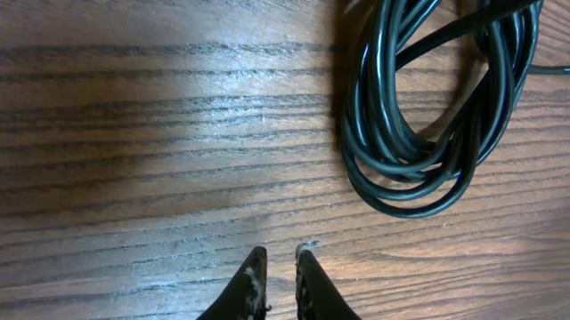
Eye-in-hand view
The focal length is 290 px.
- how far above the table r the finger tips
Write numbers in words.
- Twenty-eight millimetres
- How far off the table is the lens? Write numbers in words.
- One hundred seven millimetres
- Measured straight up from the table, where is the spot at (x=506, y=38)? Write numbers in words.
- Seventeen millimetres
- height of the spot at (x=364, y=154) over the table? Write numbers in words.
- Sixteen millimetres
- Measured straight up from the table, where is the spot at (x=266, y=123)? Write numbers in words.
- Zero millimetres
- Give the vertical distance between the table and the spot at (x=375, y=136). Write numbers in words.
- Eighteen millimetres
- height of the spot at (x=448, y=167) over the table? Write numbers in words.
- Twenty-four millimetres
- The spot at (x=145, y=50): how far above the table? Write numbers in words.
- Zero millimetres
